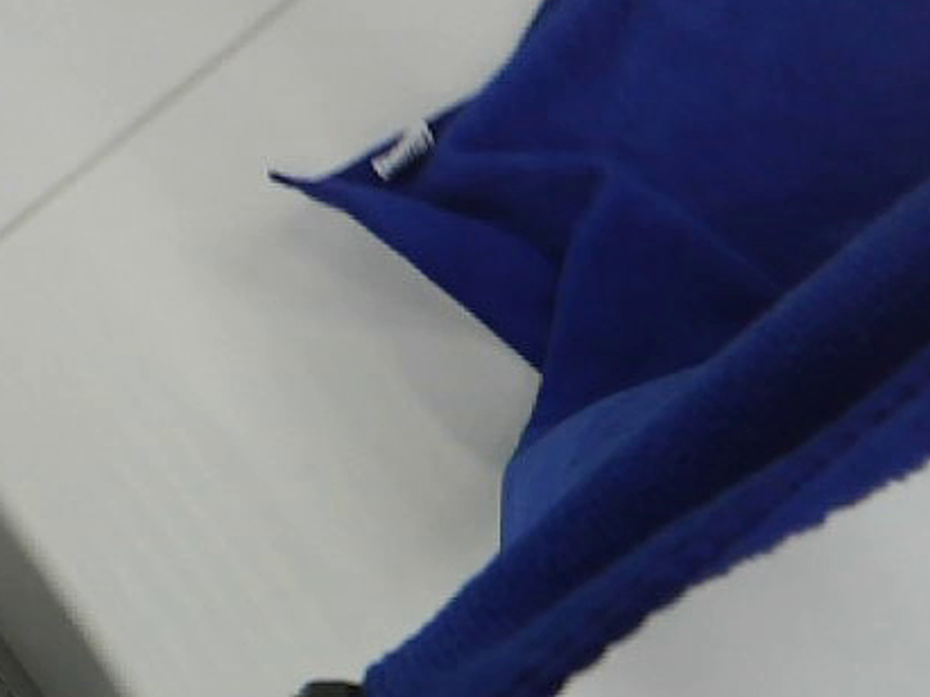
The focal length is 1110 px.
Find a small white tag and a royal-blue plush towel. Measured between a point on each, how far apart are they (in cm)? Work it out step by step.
Small white tag: pixel (415, 143), depth ≈ 47.5 cm
Royal-blue plush towel: pixel (770, 213), depth ≈ 43.6 cm
Offset in the image plane ≈ 14.1 cm
Depth offset = 47.5 - 43.6 = 3.9 cm
Straight-line distance = √(offset in the image plane² + depth offset²) = √(14.1² + 3.9²) = 14.6 cm
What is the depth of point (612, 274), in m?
0.440
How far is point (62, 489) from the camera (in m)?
0.505
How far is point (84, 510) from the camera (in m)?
0.501
